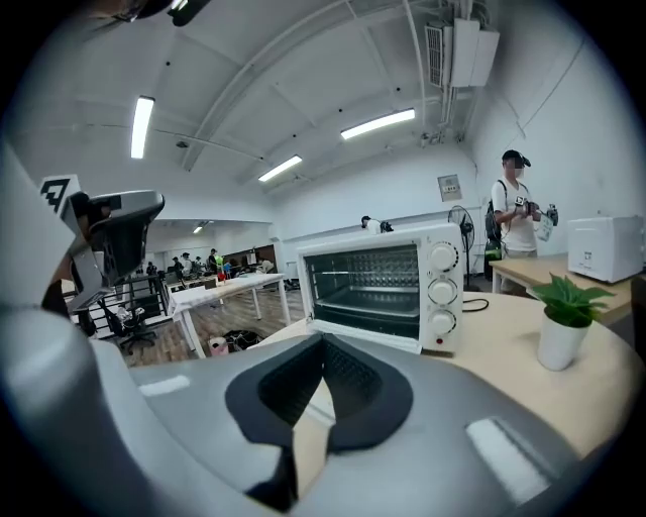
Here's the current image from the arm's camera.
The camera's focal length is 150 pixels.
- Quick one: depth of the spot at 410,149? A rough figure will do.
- 285cm
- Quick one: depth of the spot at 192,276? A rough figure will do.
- 277cm
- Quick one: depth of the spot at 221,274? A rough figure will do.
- 157cm
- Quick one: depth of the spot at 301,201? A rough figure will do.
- 459cm
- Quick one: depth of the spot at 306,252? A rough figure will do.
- 46cm
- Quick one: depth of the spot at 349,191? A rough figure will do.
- 380cm
